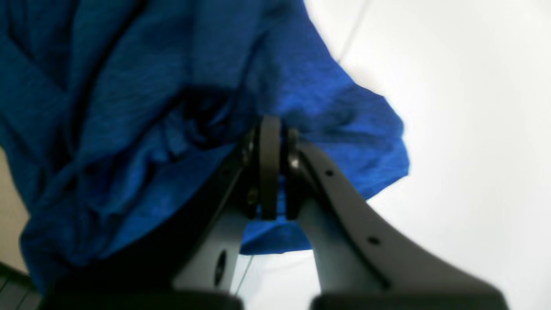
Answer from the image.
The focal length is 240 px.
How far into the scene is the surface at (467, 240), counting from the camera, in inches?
About 8.8 inches.
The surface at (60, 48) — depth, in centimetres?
About 12.5 centimetres.
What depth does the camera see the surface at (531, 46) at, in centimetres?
About 15.3 centimetres.
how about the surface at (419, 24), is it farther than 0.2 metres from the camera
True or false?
False.
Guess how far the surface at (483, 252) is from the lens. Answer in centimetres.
About 23.4 centimetres.
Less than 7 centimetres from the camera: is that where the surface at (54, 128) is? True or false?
False.
